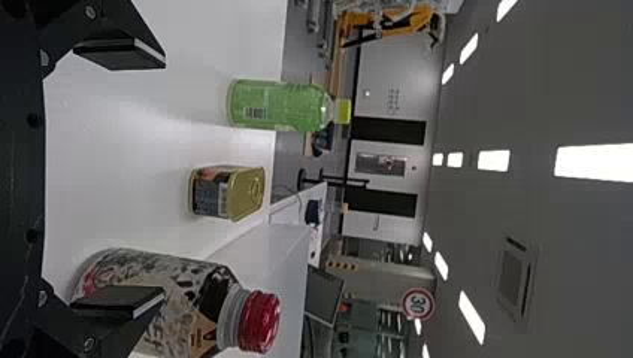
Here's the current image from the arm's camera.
Quick one: depth of the spot at pixel (500, 218)? Answer in a sentence.

From where the picture was taken, the spot at pixel (500, 218) is about 4.35 m away.

Quick one: depth of the spot at pixel (102, 284)? Answer in a sentence.

From where the picture was taken, the spot at pixel (102, 284) is about 0.22 m away.

Quick one: depth of the spot at pixel (523, 30)? Answer in a sentence.

From where the picture was taken, the spot at pixel (523, 30) is about 4.39 m away.

Quick one: depth of the spot at pixel (414, 172)? Answer in a sentence.

From where the picture was taken, the spot at pixel (414, 172) is about 9.51 m away.

Quick one: depth of the spot at pixel (580, 137)? Answer in a sentence.

From where the picture was taken, the spot at pixel (580, 137) is about 2.89 m away.

Quick one: depth of the spot at pixel (560, 172)? Answer in a sentence.

From where the picture was taken, the spot at pixel (560, 172) is about 2.98 m away.

Work out how far the spot at pixel (556, 230) is from the camera's viewpoint. Answer in a sentence.

The spot at pixel (556, 230) has a depth from the camera of 3.05 m.

